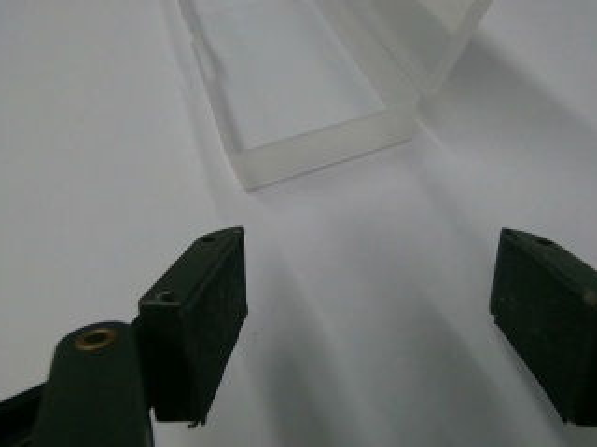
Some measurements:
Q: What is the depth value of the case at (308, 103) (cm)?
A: 17.2 cm.
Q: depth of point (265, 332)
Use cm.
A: 11.9 cm.
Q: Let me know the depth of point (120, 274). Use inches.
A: 5.4 in.
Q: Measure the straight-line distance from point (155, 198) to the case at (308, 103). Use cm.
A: 7.3 cm.
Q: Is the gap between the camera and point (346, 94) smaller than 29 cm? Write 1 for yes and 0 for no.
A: 1
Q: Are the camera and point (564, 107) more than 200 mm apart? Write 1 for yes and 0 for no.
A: 0
